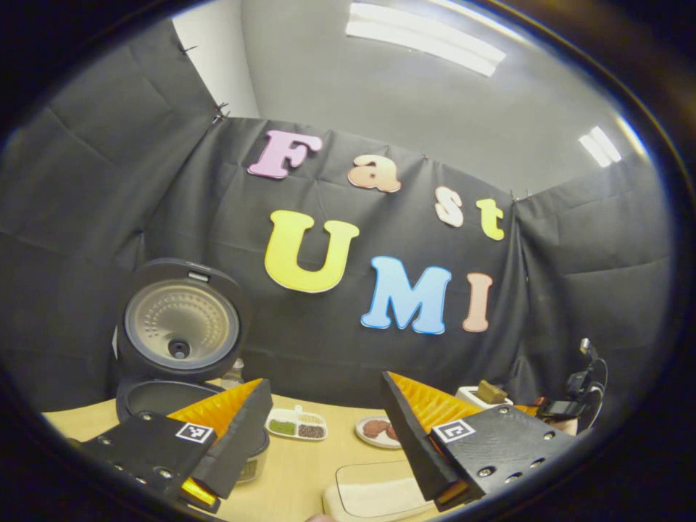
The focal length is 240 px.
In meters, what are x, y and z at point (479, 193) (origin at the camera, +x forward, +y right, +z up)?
(1.114, 0.755, 0.429)

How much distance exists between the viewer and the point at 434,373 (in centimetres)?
83.3

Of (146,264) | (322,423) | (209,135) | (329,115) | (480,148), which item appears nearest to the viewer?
(146,264)

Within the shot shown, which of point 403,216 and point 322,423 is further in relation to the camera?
point 403,216

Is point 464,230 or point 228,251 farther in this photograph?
point 464,230

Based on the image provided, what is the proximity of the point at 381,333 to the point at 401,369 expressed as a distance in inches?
7.82

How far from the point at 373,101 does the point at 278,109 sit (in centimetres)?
127.2

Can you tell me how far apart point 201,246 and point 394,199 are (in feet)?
2.851

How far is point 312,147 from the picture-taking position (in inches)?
41.66

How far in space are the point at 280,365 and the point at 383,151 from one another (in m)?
1.270

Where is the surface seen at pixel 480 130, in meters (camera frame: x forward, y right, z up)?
(1.745, 1.418, 1.531)

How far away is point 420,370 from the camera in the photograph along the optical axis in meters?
0.834

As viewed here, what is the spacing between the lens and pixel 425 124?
198.3cm

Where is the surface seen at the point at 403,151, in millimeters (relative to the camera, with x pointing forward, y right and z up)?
(1114, 316, 679)

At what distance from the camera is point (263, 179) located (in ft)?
3.127

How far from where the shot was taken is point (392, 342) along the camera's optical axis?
0.857m

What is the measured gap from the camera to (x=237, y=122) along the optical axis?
1022 millimetres

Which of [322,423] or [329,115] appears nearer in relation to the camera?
[322,423]

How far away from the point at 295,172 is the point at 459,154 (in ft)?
6.913

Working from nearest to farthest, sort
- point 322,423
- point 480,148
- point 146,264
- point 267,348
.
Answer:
point 146,264, point 322,423, point 267,348, point 480,148

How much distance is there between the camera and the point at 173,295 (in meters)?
0.302

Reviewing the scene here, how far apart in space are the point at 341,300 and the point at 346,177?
25.53 inches

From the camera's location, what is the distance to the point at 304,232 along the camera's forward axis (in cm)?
91.9
